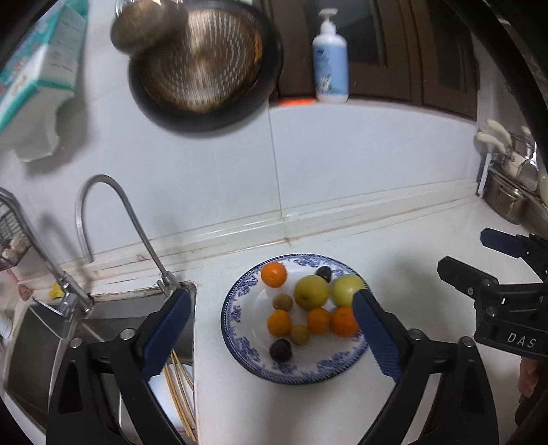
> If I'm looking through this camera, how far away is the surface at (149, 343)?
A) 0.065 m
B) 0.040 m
A
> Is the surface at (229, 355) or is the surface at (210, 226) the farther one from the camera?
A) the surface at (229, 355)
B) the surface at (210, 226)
B
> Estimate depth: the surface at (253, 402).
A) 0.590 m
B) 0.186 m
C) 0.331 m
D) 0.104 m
B
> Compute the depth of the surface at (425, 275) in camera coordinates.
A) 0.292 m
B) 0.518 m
A
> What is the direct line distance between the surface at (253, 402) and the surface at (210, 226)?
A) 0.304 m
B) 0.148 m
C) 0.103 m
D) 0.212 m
A
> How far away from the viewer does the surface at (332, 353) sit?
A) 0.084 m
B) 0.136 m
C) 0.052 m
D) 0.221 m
D
